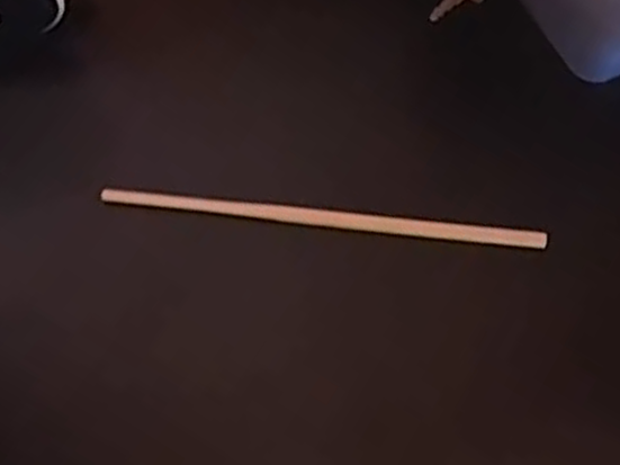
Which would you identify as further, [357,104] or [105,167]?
[357,104]

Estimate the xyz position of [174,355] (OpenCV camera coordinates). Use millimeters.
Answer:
(-73, 67, 472)

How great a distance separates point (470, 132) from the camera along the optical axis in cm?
62.7

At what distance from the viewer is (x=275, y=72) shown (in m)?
0.56

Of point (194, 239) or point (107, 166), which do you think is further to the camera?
point (107, 166)

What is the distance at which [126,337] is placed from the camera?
18.70 inches

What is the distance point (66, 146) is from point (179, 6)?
4.29 inches

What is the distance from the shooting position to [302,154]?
0.60 meters

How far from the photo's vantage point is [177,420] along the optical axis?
0.47 metres

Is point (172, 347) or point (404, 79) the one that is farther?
point (404, 79)

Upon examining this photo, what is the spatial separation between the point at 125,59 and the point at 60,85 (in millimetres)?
39

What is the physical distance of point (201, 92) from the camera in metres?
0.54

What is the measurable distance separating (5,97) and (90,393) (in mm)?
178

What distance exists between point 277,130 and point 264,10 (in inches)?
3.47

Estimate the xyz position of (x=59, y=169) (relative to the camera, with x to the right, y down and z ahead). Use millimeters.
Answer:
(-148, -40, 508)

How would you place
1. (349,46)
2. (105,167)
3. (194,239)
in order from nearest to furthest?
1. (194,239)
2. (105,167)
3. (349,46)

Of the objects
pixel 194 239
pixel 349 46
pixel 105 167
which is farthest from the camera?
pixel 349 46

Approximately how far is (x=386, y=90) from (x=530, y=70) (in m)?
0.12

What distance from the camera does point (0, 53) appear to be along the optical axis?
0.48 metres

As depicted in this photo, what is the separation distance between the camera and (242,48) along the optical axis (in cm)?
54.4

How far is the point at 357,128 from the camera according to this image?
610mm

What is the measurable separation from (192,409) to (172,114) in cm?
19.0

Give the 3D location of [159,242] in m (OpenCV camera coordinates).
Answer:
(-0.083, 0.004, 0.470)
